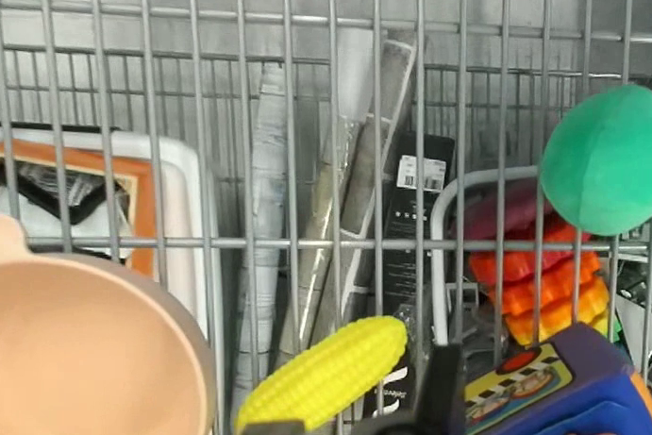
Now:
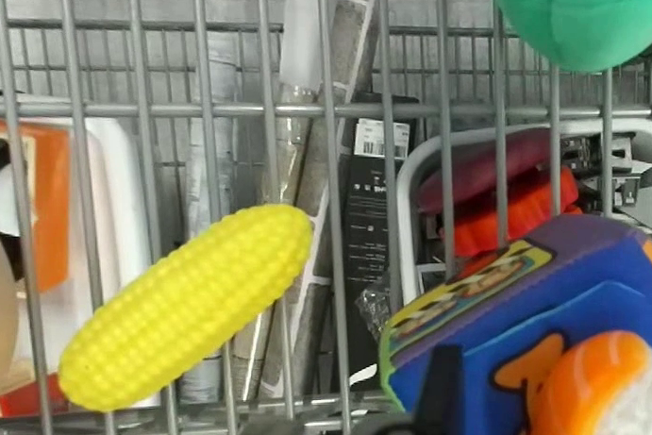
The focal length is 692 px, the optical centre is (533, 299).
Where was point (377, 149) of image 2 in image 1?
[417, 182]
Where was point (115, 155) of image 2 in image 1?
[193, 182]
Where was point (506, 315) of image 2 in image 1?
[542, 419]
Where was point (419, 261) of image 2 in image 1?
[448, 281]
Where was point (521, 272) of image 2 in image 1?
[552, 386]
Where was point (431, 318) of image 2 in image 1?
[491, 410]
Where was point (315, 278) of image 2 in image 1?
[356, 288]
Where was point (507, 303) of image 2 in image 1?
[542, 411]
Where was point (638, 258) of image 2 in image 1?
[627, 386]
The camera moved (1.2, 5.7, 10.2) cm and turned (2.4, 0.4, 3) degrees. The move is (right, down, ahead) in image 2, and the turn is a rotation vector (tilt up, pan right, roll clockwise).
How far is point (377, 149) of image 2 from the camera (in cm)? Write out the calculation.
In image 1: (417, 182)
Lens distortion: small
Without the rotation = (417, 182) rotated by (-2.4, -0.4, -3) degrees = (408, 218)
Parallax in y = 218 − 149 = 69 px
Pixels from centre = 218 − 299 = -81 px
Depth = (focal length × move down − pixels from centre × move ahead) ÷ parallax = (692 × 5.7 − (-81) × 10.2) ÷ 69 = (3944.4 − (-826.2)) ÷ 69 = 4770.6 ÷ 69 = 69.1 cm
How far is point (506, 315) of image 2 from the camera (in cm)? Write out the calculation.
In image 1: (542, 419)
Lens distortion: small
Without the rotation = (542, 419) rotated by (-2.4, -0.4, -3) degrees = (544, 449)
Parallax in y = 449 − 315 = 134 px
Pixels from centre = 449 − 299 = 150 px
Depth = (focal length × move down − pixels from centre × move ahead) ÷ parallax = (692 × 5.7 − 150 × 10.2) ÷ 134 = (3944.4 − 1530) ÷ 134 = 2414.4 ÷ 134 = 18.0 cm
